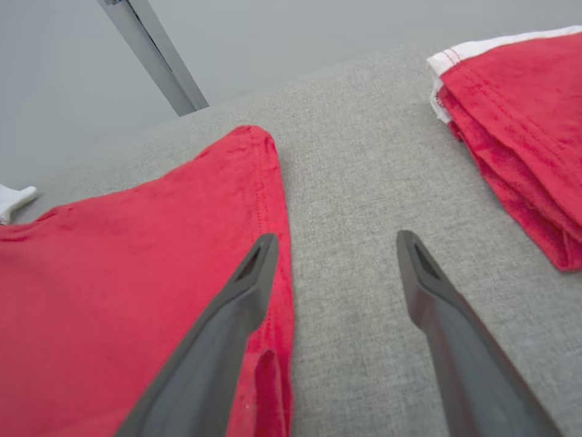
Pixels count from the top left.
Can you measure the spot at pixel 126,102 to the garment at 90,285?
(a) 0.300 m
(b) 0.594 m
b
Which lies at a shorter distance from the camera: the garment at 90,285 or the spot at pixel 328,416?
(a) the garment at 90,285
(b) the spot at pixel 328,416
b
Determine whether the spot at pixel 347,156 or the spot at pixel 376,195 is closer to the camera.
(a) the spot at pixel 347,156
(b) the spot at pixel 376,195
b
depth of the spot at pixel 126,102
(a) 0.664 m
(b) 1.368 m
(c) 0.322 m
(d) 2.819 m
a
